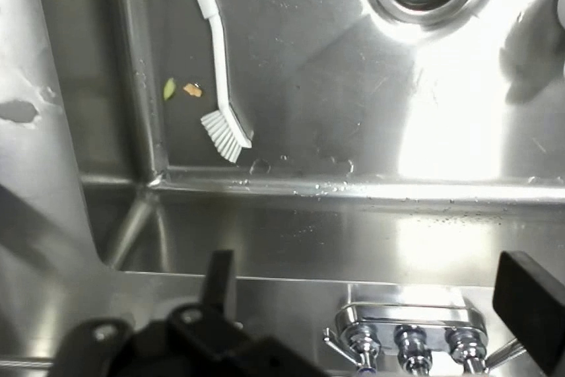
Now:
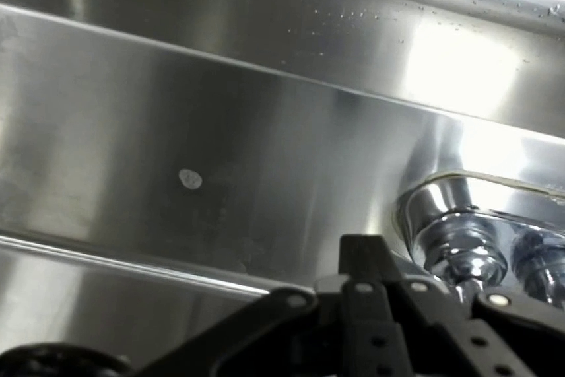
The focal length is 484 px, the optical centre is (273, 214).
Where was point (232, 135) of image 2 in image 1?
[253, 304]
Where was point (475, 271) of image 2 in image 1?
[366, 348]
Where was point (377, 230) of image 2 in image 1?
[330, 333]
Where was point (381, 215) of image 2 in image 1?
[329, 326]
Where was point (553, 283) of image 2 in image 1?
[408, 346]
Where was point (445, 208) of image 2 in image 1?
[353, 320]
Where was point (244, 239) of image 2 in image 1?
hidden
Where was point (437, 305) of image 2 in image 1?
on the gripper
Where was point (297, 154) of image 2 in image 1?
[283, 307]
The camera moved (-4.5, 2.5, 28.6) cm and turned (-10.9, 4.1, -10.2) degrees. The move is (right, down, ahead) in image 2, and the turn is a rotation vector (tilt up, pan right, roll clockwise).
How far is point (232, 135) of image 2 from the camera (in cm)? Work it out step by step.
Match in image 1: (253, 304)
Lens distortion: small
Without the rotation = (253, 304) rotated by (10.9, -4.1, 10.2) degrees = (211, 204)
Disparity in y = 204 − 135 = 69 px
Pixels from centre = 204 − 214 = -10 px
Depth = (focal length × move down − pixels from centre × move ahead) ÷ disparity = (484 × 2.5 − (-10) × 28.6) ÷ 69 = (1210 − (-286)) ÷ 69 = 1496 ÷ 69 = 21.7 cm
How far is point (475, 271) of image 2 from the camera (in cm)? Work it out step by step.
Match in image 1: (366, 348)
Lens distortion: small
Without the rotation = (366, 348) rotated by (10.9, -4.1, 10.2) degrees = (312, 263)
Disparity in x = 312 − 475 = -163 px
Pixels from centre = 312 − 273 = 39 px
Depth = (focal length × move right − pixels from centre × move ahead) ÷ disparity = (484 × (-4.5) − 39 × 28.6) ÷ (-163) = (-2178 − 1115.4) ÷ (-163) = -3293.4 ÷ (-163) = 20.2 cm
